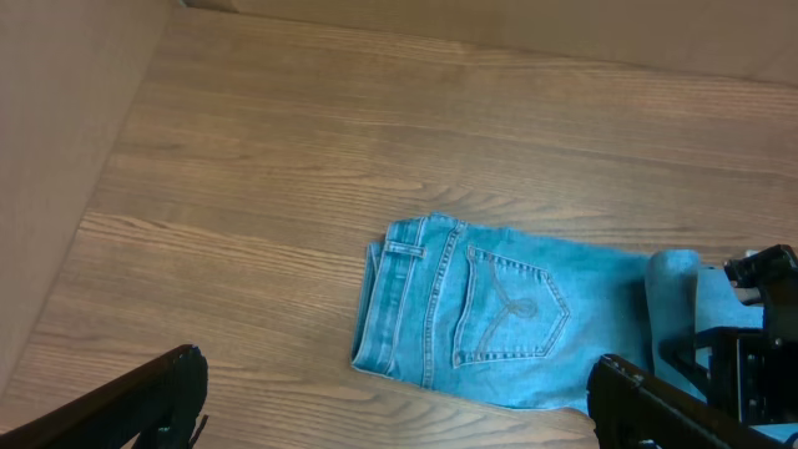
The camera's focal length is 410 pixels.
The gripper's remaining advance to be level with the back pocket at pixel column 511, row 324 is 324 millimeters.
To line up with the back pocket at pixel column 511, row 324, the gripper must shift right.
